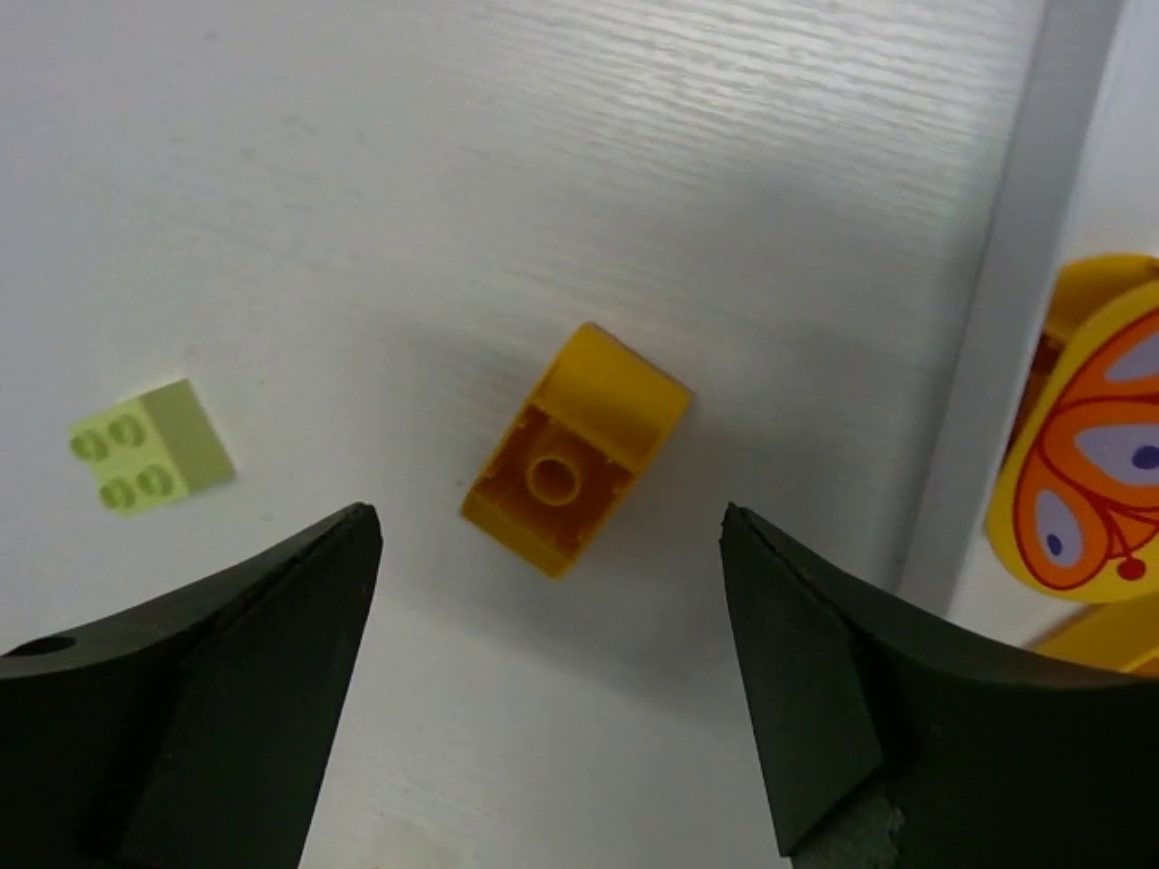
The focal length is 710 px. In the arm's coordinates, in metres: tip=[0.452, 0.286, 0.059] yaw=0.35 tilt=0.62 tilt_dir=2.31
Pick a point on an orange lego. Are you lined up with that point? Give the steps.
Orange lego: pixel (576, 449)
Going straight down, the gripper lands at: (577, 487)
Offset right in the picture ≈ -0.001 m
Offset up in the picture ≈ 0.009 m
Picture right, in the arm's axes = (cos(yaw), sin(yaw)) = (cos(0.35), sin(0.35)) = (0.939, 0.343)
Picture up, in the arm's axes = (-sin(yaw), cos(yaw)) = (-0.343, 0.939)
Move = offset right × picture right + offset up × picture up = -0.001 × (0.939, 0.343) + 0.009 × (-0.343, 0.939) = (-0.004, 0.008) m
New position = tip + move = (0.452, 0.286) + (-0.004, 0.008) = (0.448, 0.294) m
Length of the move = √((-0.004)² + 0.008²) = 0.009 m
Lined up (within 0.02 m)? 0.009 < 0.02, so yes
